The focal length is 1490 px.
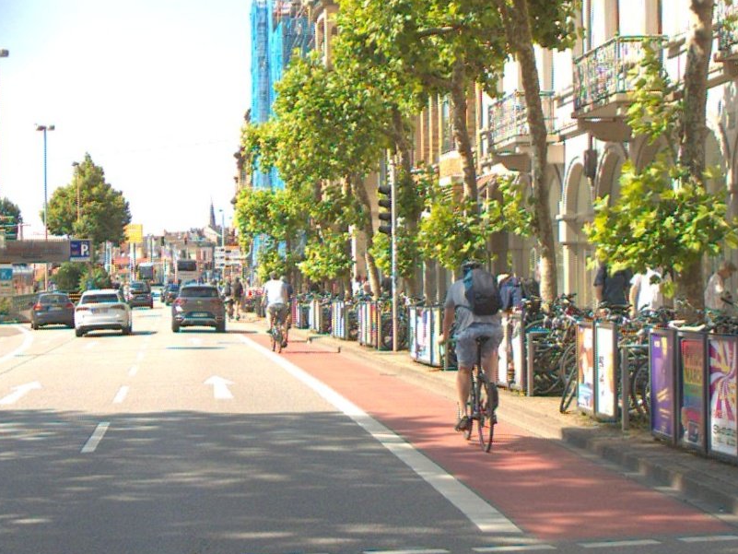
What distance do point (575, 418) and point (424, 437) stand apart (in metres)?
1.79

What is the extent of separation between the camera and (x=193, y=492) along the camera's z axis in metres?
10.6

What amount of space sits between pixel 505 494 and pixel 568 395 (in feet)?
25.4

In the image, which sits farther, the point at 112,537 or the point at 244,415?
the point at 244,415

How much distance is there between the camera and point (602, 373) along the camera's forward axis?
15.3 metres

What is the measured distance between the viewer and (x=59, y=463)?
12413 millimetres

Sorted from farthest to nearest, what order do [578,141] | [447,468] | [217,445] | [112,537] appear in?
[578,141], [217,445], [447,468], [112,537]

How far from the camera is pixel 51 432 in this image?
14968 millimetres

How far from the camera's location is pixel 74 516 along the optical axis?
9.61 metres

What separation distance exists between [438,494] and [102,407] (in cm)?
829

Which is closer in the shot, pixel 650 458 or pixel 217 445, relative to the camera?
pixel 650 458

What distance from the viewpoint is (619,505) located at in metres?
10.4

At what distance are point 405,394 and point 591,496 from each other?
31.8 feet

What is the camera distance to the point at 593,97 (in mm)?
28105

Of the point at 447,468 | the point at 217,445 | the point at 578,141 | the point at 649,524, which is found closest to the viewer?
the point at 649,524

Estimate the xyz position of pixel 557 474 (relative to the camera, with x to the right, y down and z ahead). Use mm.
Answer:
(1476, 1483, 11915)

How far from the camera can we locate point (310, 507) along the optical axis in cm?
1011

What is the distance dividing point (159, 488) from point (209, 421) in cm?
503

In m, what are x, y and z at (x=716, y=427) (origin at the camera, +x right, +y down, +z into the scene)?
(2.71, 1.13, 12.03)

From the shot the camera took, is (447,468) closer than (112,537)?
No

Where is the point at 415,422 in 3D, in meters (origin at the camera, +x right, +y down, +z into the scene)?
(0.48, 1.49, 16.11)

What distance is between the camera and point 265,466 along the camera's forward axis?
12.2 metres

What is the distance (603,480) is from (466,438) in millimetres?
3119
